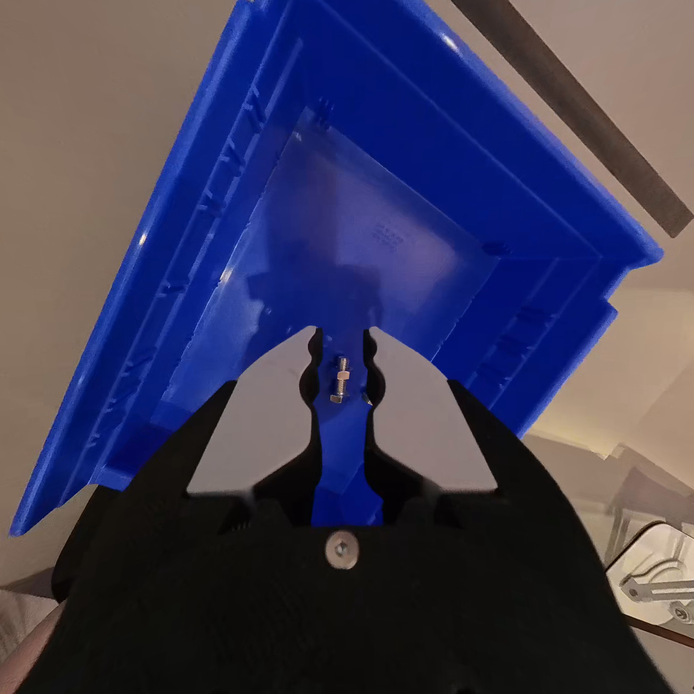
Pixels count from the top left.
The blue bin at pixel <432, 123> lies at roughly 5.7 inches from the camera.
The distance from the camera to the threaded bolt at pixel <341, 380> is 9.3 inches.
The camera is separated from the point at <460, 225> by 8.9 inches.
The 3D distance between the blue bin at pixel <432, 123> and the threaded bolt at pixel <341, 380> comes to 6.8 inches.
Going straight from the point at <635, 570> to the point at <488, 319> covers 21.9 inches.
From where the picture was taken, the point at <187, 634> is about 1.6 inches away.
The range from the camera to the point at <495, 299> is 8.9 inches.
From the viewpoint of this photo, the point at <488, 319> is 8.8 inches away.
